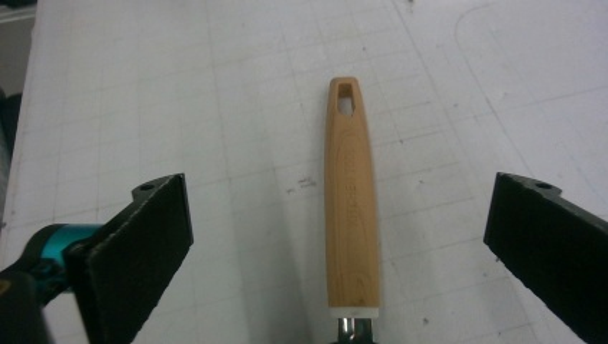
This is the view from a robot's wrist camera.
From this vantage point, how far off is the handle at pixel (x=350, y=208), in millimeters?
~135mm.
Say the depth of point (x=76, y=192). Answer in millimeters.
~168mm.
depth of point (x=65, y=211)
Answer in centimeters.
~16.4cm.
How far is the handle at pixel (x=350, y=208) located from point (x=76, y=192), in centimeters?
~14.7cm.
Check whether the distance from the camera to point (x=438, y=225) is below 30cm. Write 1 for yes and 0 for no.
1
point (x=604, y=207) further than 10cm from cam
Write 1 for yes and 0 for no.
1
